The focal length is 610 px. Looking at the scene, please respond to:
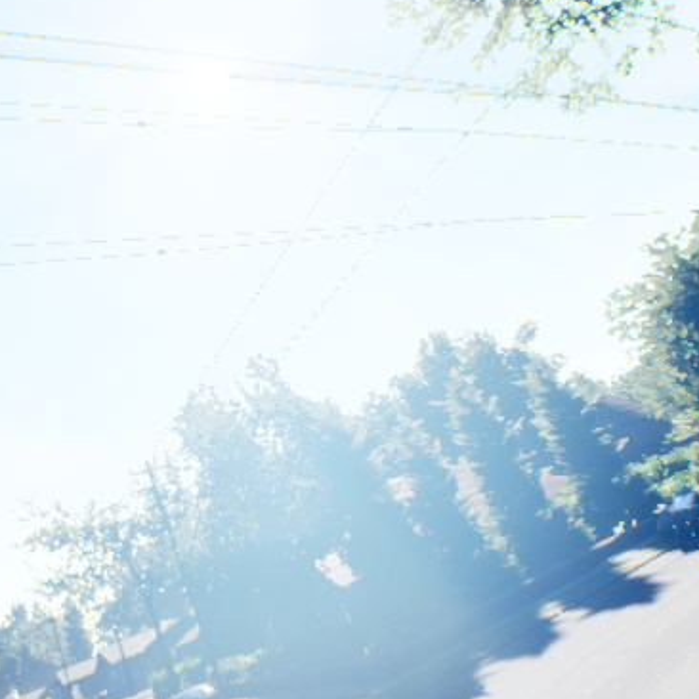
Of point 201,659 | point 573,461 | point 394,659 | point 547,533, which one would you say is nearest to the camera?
point 394,659

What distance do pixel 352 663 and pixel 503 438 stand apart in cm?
1389

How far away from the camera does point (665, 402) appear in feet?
31.4

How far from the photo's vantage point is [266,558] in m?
26.4

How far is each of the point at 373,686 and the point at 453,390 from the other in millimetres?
15756

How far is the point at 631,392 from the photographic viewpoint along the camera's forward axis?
9745 millimetres

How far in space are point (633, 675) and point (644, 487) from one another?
2235 cm

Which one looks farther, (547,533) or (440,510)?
(547,533)

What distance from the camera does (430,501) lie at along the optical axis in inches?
1077

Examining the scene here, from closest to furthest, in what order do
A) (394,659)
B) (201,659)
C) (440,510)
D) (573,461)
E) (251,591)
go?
(394,659) → (251,591) → (440,510) → (573,461) → (201,659)

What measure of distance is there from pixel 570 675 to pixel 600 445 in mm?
21161

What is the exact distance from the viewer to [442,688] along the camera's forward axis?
1686 cm

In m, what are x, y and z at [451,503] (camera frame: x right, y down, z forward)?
(4.29, 6.89, 27.36)

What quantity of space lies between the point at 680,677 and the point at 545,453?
54292mm

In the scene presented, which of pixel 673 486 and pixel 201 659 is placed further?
pixel 201 659

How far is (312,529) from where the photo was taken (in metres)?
28.5

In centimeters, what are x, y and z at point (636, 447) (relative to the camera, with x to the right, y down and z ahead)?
(2912, 1066, 6806)

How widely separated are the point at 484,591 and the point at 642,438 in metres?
51.2

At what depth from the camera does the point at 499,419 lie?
32306 mm

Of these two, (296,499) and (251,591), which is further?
(296,499)

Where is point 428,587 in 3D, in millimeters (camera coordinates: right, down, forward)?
(2896, 9230, 23502)

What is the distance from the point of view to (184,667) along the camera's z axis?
45.2m

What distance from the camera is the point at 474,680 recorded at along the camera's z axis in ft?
54.1
